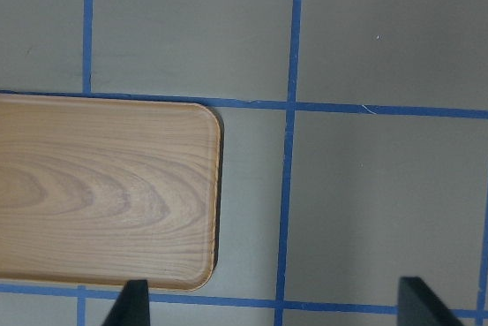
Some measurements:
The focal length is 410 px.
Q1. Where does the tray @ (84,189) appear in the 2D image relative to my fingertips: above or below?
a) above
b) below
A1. a)

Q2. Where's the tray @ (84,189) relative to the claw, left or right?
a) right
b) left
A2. b)

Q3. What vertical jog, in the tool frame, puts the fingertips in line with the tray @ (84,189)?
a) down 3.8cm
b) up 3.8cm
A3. a)

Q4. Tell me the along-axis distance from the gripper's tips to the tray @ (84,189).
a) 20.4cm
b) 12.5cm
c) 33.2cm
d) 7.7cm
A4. c)

